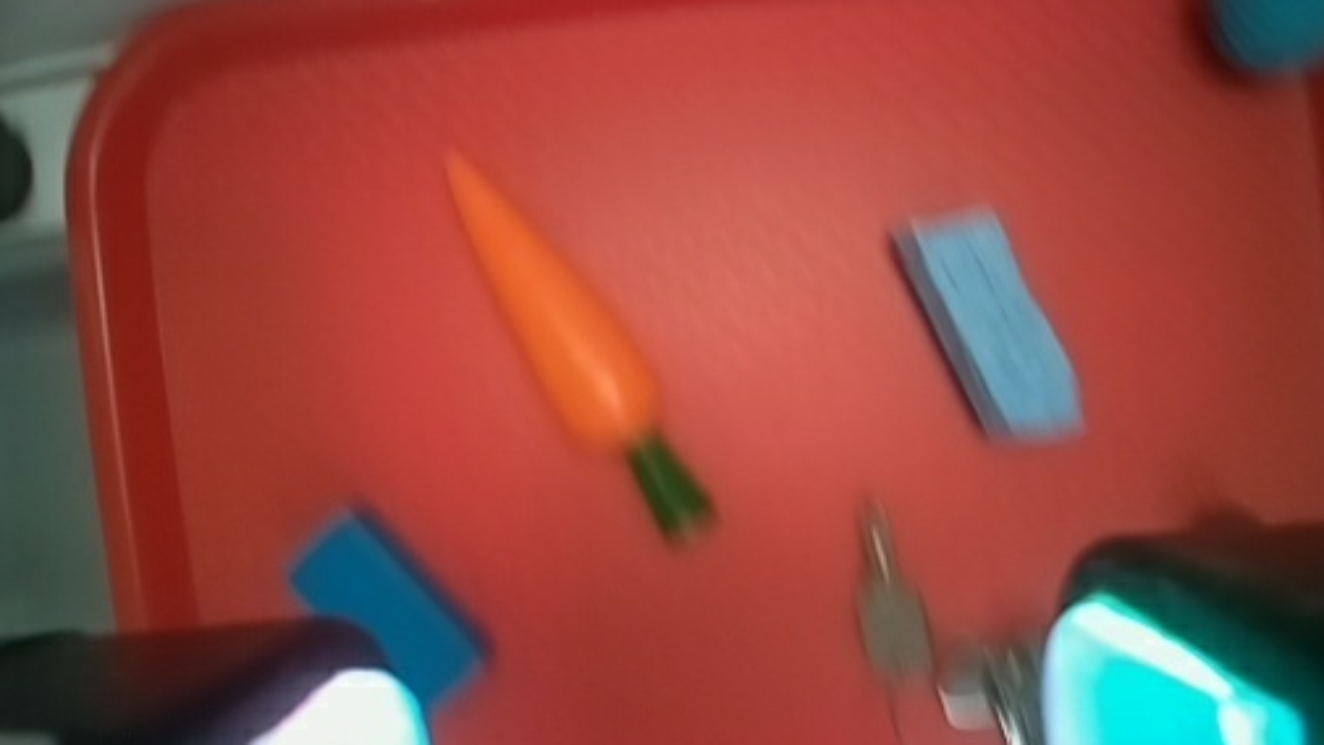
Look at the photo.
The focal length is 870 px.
> How long is it, the carrot near (559, 329)?
12.9 centimetres.
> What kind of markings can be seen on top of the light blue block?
thin dark lengthwise lines
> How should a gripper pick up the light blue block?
grip it across its long sides
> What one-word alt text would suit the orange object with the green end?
Carrot
